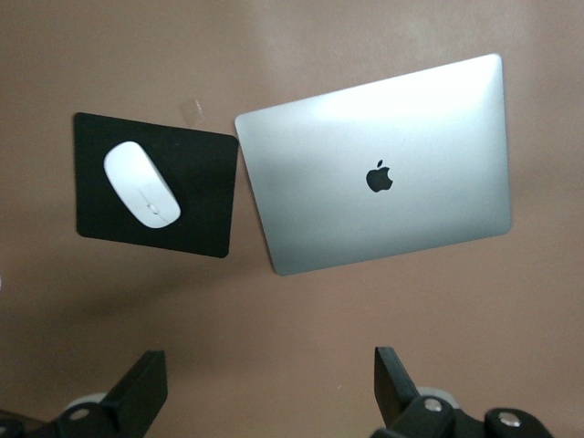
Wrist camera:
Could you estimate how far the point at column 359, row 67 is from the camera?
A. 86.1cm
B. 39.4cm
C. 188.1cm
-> B
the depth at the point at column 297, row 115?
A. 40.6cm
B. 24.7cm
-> A
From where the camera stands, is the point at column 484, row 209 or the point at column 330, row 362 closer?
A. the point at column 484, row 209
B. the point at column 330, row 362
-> A
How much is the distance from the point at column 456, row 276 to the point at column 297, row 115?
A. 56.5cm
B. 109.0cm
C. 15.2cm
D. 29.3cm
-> D
